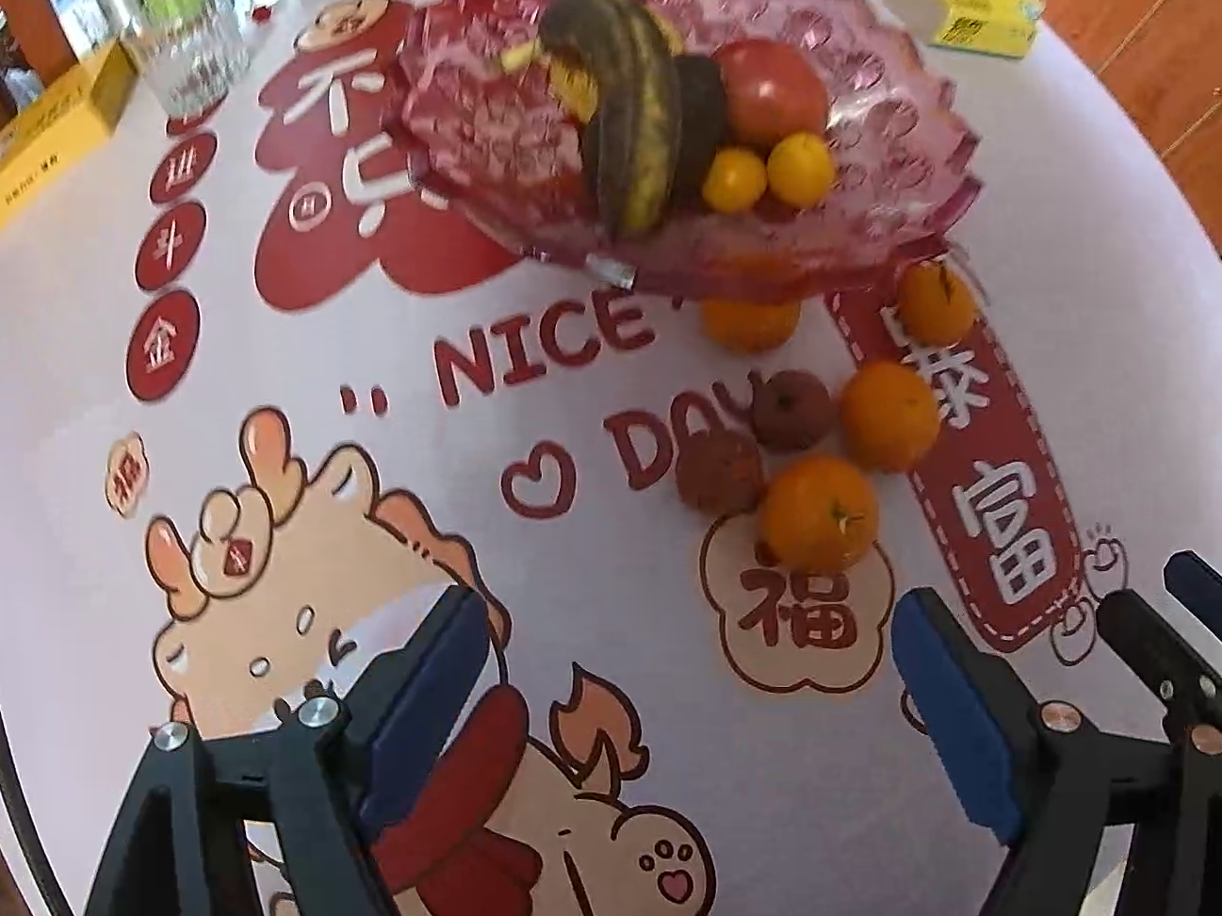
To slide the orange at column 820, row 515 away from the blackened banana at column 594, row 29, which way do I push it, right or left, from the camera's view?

right

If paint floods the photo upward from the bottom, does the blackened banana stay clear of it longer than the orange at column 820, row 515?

yes

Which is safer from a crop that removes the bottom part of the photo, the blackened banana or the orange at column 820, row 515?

the blackened banana

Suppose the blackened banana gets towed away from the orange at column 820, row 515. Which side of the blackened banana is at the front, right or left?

left

